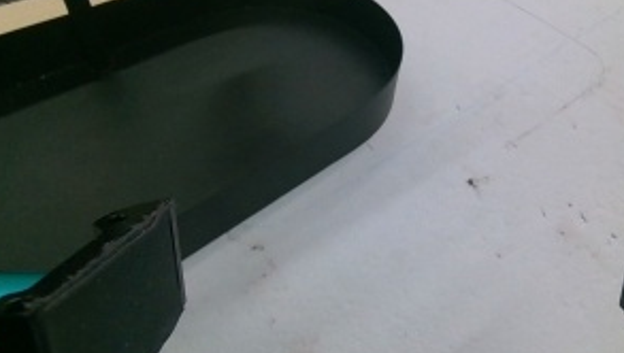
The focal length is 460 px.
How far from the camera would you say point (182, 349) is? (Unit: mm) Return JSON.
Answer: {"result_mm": 184}
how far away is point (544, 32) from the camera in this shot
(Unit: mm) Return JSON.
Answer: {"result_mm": 333}
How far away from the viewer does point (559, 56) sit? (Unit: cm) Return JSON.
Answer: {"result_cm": 31.5}
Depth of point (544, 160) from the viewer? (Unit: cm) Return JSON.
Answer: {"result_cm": 24.9}
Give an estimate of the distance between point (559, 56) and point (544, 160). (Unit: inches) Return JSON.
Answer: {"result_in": 4.3}
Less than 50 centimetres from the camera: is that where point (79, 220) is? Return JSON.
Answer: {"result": true}
